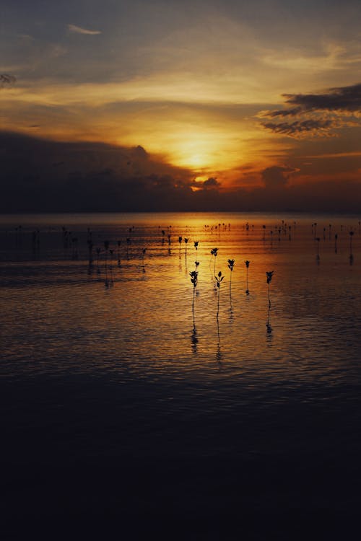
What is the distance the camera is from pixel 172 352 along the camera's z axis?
4134cm

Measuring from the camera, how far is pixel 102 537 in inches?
719

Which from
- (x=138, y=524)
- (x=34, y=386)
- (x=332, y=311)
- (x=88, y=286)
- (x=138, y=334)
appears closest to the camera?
(x=138, y=524)

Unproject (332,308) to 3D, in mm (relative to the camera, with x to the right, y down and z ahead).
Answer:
(16763, 4181, 58594)

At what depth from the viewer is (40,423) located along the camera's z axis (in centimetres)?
2764

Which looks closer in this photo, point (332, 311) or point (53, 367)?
point (53, 367)

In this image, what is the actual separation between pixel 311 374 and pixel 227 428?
418 inches

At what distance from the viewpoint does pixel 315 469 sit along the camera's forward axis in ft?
73.7

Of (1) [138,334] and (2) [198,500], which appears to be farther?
(1) [138,334]

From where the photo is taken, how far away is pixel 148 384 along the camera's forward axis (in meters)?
33.8

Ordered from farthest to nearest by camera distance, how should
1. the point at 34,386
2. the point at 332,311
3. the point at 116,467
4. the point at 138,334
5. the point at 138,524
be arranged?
the point at 332,311, the point at 138,334, the point at 34,386, the point at 116,467, the point at 138,524

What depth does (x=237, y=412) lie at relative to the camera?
28547 millimetres

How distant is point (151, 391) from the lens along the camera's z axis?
106 feet

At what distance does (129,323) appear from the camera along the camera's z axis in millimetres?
52062

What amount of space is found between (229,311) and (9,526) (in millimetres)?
40331

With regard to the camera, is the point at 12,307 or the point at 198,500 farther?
the point at 12,307

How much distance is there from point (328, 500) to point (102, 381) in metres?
18.0

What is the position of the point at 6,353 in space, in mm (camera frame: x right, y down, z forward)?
(-13477, 6446, 41062)

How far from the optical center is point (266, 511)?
64.2ft

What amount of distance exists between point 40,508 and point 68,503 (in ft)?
3.53

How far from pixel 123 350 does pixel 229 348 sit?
837 cm

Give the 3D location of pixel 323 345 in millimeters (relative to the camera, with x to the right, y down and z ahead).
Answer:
(11374, 6018, 42375)

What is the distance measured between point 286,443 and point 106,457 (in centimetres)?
835
